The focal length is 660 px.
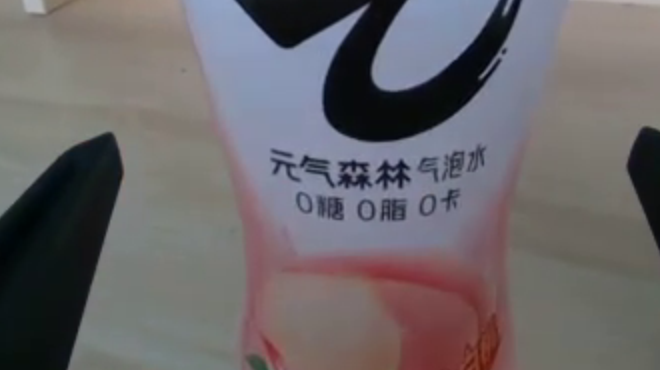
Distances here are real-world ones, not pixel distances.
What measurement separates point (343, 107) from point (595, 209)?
20.7 centimetres

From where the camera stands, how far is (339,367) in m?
0.124

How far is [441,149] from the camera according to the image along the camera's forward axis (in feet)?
0.305

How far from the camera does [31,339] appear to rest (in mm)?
84

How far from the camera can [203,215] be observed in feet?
0.887

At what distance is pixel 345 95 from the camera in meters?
0.086

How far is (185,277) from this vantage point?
24.1 cm

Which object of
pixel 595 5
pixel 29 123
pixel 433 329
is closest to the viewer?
pixel 433 329

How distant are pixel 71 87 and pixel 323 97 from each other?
32.6 cm

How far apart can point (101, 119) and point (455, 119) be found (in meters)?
0.286

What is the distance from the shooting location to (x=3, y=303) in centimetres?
8.1

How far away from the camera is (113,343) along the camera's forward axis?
0.711ft

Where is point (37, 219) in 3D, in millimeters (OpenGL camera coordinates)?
(-43, -5, -95)

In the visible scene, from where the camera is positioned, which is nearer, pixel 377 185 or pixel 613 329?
pixel 377 185

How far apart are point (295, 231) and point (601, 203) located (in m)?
0.199

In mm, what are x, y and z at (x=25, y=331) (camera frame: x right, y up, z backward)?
(-38, -19, -82)

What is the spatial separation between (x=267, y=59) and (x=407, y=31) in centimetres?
1.8

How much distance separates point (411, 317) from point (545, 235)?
15.4cm

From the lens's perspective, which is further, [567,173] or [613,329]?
[567,173]

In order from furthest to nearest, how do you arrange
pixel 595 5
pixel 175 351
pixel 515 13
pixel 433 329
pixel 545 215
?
pixel 595 5, pixel 545 215, pixel 175 351, pixel 433 329, pixel 515 13

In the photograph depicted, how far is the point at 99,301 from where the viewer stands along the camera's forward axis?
232 mm

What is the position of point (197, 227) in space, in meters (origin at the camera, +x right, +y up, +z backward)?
(-0.054, -0.018, -0.264)

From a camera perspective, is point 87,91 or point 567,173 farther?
point 87,91
